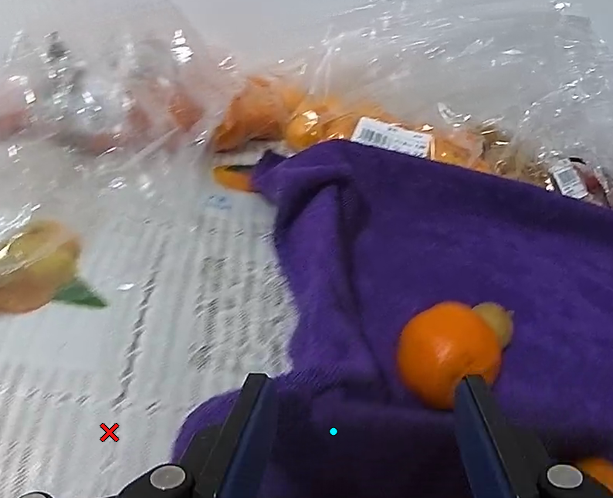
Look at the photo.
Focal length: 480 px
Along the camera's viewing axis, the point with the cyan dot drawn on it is 5.4 inches out.
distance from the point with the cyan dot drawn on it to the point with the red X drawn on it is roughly 3.3 inches
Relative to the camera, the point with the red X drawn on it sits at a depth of 6.1 inches.
